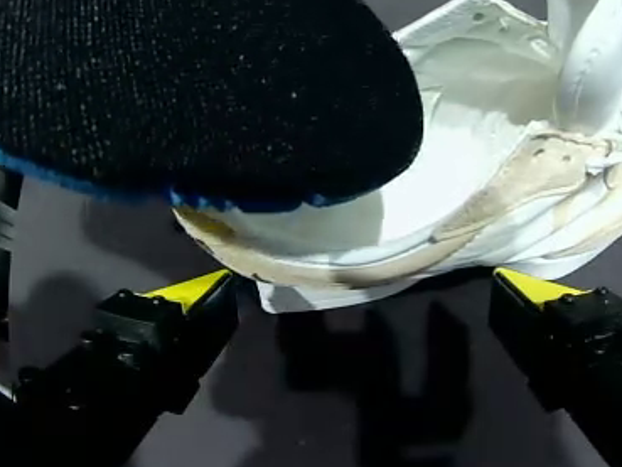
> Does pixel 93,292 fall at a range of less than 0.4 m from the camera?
Yes
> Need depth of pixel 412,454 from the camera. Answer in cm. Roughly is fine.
Around 16 cm
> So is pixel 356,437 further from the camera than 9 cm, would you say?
Yes
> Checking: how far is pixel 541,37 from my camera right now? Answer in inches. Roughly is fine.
Around 4 in
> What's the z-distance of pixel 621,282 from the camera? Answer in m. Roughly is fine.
Around 0.16 m
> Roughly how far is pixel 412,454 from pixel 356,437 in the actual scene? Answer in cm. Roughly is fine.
Around 3 cm
